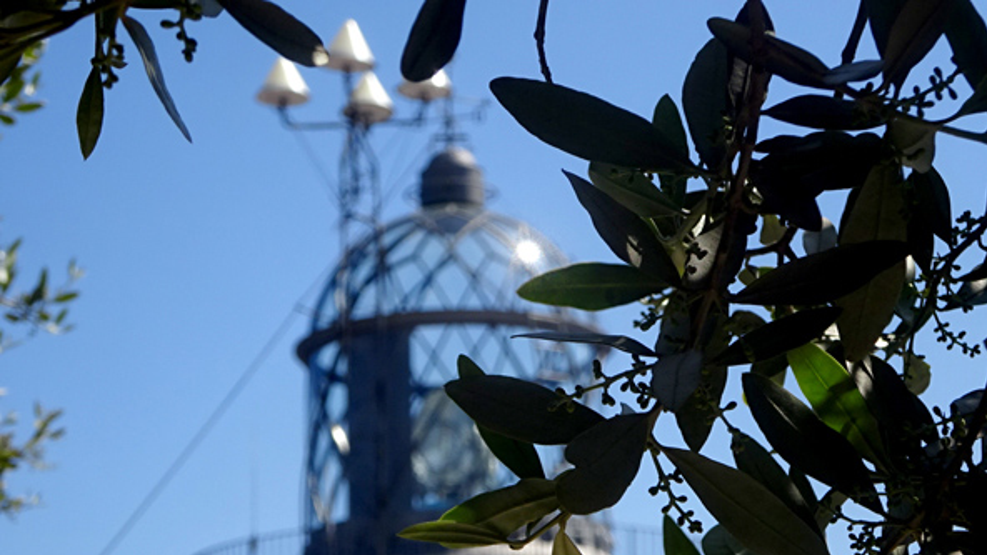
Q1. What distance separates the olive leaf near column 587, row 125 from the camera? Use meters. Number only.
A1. 0.643

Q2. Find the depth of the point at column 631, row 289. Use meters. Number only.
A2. 0.657

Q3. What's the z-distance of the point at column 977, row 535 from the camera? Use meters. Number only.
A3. 0.645

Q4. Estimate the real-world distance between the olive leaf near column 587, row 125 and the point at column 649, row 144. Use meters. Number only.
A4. 0.018

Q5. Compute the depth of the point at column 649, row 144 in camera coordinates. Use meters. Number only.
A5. 0.645

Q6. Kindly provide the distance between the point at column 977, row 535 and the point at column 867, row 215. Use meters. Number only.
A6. 0.097

